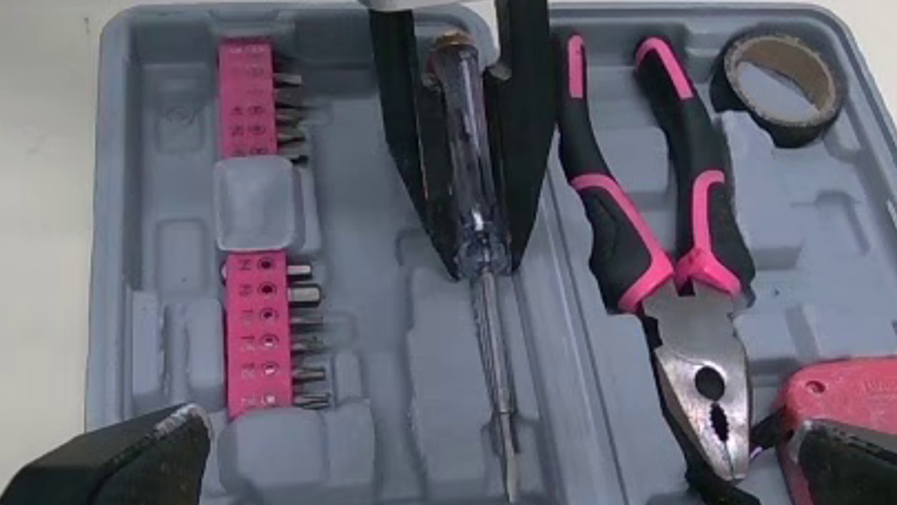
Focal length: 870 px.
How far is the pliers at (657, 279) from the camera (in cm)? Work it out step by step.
Actual size ≈ 4.5 cm
Opposite edges: (602, 295), (749, 254)
Size in the image = sqrt((749 - 602)^2 + (295 - 254)^2) = 153 px
Distance = focal length * actual size / size in the image = 870 * 4.5 / 153 = 25.6 cm
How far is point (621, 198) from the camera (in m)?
0.254
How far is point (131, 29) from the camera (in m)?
0.262
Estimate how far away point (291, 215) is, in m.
0.239
